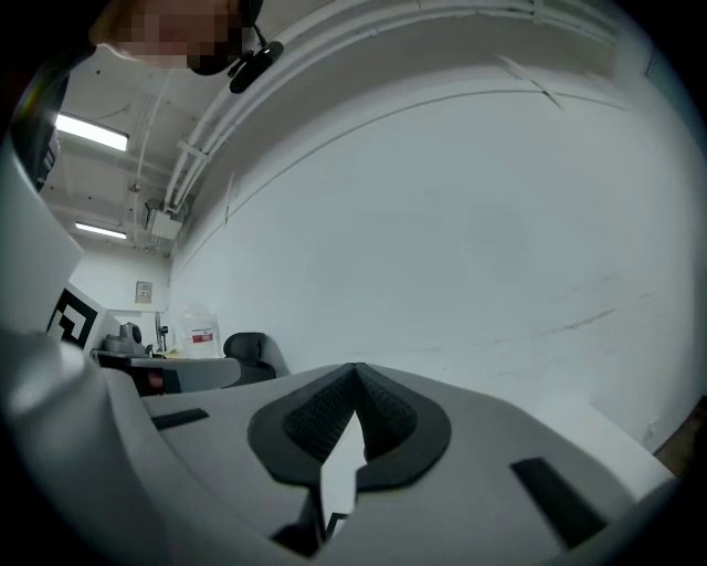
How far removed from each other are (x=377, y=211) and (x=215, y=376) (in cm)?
66.1

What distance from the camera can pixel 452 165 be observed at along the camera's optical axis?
0.504m

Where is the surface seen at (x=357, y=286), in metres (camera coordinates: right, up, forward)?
(0.008, -0.022, 0.627)

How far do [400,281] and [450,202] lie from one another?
0.328m

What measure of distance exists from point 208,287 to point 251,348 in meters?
1.133

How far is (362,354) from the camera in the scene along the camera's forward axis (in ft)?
1.916

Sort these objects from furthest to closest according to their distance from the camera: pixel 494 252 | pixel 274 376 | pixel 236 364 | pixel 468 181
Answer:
pixel 274 376 > pixel 468 181 > pixel 494 252 > pixel 236 364

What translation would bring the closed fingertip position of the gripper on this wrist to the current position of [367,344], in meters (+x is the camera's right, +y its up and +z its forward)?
(0.051, -0.177, 0.476)

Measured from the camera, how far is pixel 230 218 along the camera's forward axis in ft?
4.140

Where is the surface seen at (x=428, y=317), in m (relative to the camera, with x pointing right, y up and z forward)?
(0.233, -0.118, 0.502)

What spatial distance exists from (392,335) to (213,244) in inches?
73.72

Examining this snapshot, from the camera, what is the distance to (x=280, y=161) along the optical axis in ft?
3.323

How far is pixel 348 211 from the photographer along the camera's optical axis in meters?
0.685

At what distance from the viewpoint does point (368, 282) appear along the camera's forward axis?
610 millimetres

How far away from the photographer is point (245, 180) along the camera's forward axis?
1258mm

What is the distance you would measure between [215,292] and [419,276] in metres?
1.614

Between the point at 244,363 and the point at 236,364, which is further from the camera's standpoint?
the point at 244,363

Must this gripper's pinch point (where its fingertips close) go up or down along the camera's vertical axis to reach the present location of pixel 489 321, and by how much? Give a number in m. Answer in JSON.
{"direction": "down", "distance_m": 0.068}

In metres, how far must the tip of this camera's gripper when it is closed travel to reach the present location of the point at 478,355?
0.521

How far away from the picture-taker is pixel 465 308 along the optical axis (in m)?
0.453

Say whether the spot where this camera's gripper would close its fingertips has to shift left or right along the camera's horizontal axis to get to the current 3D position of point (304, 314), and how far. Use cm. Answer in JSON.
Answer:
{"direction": "left", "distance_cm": 22.3}

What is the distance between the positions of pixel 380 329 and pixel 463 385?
0.330 metres

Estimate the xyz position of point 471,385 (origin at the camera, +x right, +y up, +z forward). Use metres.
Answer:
(0.360, -0.324, 0.407)

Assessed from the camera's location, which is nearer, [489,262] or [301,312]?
[489,262]

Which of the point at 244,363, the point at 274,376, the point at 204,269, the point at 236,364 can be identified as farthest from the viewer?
the point at 204,269

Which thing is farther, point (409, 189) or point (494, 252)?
point (409, 189)

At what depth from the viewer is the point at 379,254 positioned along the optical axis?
1.976ft
